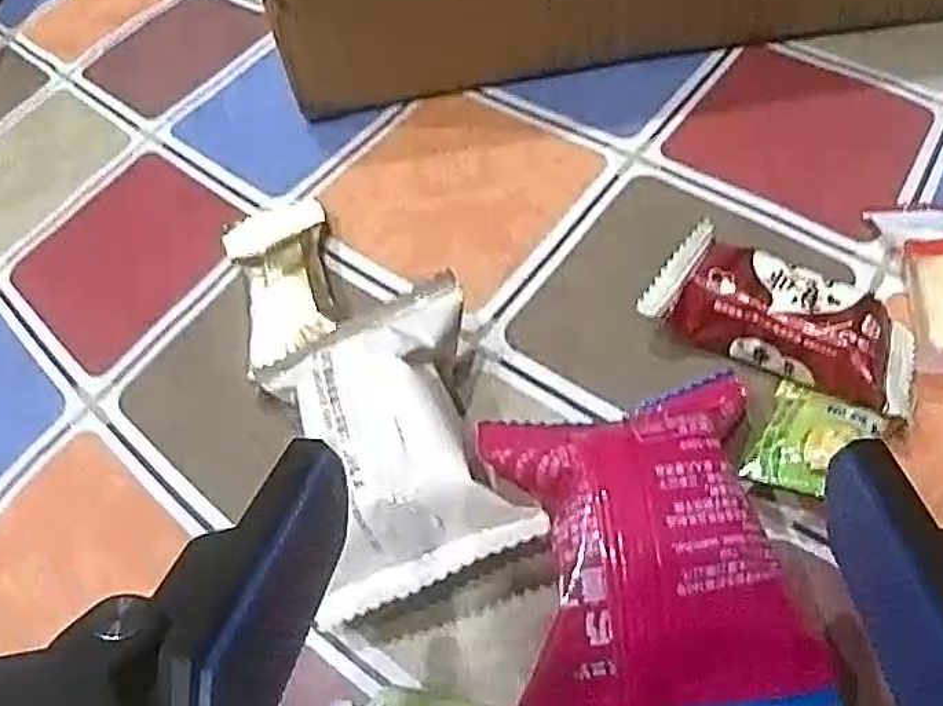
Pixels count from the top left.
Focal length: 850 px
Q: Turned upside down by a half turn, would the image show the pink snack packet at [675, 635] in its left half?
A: yes
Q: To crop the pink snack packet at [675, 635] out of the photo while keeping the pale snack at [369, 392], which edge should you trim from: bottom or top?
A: bottom
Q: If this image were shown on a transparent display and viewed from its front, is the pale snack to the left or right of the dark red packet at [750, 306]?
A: left
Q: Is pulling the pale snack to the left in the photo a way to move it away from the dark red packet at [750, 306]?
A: yes
